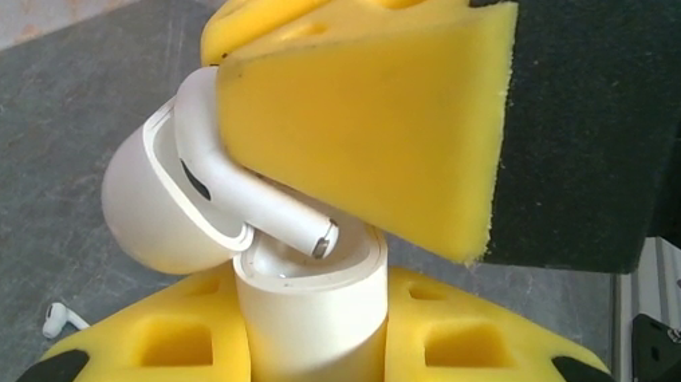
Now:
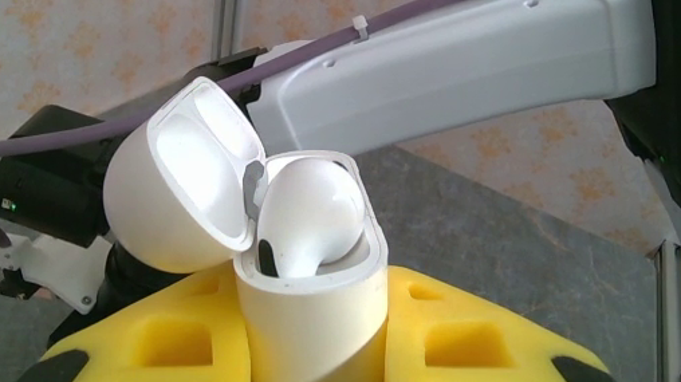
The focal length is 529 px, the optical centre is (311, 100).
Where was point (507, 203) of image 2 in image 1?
hidden
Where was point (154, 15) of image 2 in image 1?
out of view
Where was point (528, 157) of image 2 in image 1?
hidden
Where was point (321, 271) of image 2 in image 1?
moved
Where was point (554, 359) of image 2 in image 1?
on the gripper
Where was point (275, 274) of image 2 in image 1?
moved
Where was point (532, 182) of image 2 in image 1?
hidden
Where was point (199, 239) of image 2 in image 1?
on the gripper
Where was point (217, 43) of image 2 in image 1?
out of view
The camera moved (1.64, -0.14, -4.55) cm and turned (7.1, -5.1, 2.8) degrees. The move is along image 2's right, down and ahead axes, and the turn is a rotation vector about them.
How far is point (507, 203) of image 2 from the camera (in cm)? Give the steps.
Same point in image 1: hidden, so can't triangulate
Estimated depth ~ 69.4 cm
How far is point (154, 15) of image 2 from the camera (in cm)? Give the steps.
Same point in image 1: out of view, so can't triangulate
Estimated depth ~ 79.1 cm
